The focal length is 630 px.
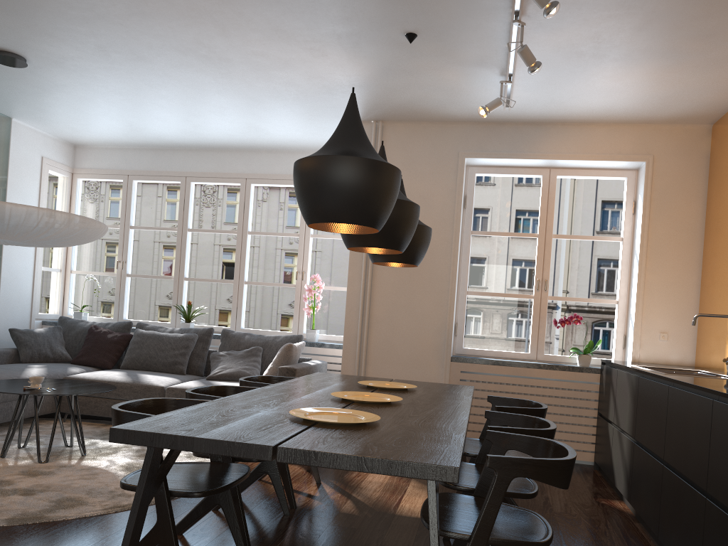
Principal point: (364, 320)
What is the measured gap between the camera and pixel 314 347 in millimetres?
6182

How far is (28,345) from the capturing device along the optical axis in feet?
19.4

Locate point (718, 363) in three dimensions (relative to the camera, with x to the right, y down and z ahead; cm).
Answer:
(251, 31, 446)

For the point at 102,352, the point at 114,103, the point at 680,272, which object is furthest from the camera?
the point at 102,352

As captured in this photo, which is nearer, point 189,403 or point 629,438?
point 189,403

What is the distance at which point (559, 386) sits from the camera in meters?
5.13

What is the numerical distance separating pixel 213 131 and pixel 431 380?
3197mm

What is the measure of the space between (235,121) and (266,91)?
947 mm

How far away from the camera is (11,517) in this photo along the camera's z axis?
2988 mm

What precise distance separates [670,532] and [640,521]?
724 millimetres

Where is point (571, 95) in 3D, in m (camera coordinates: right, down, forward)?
(1.49, -1.62, 4.53)

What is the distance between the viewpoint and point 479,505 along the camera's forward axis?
2384 mm

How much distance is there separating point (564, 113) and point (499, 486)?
3789mm

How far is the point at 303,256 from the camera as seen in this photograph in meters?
6.56

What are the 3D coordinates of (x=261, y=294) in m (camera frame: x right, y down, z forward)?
(-10.26, -2.56, 62.80)

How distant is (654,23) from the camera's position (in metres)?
3.41

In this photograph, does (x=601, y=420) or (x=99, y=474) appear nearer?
(x=99, y=474)

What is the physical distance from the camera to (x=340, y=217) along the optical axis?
2246 millimetres

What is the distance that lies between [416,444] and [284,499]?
1.54 meters

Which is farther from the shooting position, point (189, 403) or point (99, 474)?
point (99, 474)

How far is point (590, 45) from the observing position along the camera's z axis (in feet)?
12.2

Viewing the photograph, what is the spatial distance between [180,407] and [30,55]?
3.30m

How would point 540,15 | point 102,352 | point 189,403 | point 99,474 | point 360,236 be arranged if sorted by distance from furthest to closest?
point 102,352 → point 99,474 → point 540,15 → point 360,236 → point 189,403
